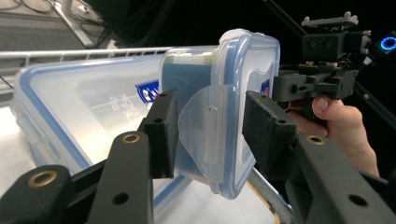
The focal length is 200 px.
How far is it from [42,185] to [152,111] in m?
0.046

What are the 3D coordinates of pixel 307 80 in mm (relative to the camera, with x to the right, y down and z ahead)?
(105, -30, 194)

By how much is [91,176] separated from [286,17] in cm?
123.6

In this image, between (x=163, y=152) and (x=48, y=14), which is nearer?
(x=163, y=152)

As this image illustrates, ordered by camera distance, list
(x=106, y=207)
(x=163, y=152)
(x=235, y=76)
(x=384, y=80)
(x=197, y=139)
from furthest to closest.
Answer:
(x=384, y=80) → (x=197, y=139) → (x=235, y=76) → (x=163, y=152) → (x=106, y=207)

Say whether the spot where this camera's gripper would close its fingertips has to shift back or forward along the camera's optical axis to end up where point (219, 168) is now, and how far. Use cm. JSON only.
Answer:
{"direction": "forward", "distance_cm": 2.2}

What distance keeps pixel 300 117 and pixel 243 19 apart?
3.584 ft

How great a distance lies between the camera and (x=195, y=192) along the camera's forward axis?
47.6 centimetres

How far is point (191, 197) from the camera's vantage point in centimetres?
46.0

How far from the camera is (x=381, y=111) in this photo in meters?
1.041

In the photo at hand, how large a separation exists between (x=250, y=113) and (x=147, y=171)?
61 millimetres

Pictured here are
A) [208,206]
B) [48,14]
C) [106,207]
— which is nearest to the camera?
[106,207]

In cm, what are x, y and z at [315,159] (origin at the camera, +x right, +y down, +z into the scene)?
(3.7, 1.5, 6.3)

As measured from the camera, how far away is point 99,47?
5.338ft

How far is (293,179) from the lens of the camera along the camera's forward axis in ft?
0.245

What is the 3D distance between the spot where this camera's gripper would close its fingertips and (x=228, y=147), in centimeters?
2.9

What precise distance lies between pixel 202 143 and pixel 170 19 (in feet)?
4.983

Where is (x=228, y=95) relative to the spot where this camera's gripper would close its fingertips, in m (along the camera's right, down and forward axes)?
(0.007, -0.011, 0.003)

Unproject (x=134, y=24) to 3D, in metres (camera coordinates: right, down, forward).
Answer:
(-0.536, -0.733, 1.689)

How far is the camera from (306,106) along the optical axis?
0.793 feet

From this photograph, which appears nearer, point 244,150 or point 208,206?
point 244,150

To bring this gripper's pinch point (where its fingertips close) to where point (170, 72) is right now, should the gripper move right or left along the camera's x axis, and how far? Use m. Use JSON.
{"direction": "left", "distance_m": 0.031}

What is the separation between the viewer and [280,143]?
0.260 ft

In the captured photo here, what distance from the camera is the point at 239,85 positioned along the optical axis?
11.4 centimetres

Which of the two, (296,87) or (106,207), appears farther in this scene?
(296,87)

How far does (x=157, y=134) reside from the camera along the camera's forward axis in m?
0.081

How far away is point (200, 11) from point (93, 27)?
3.351ft
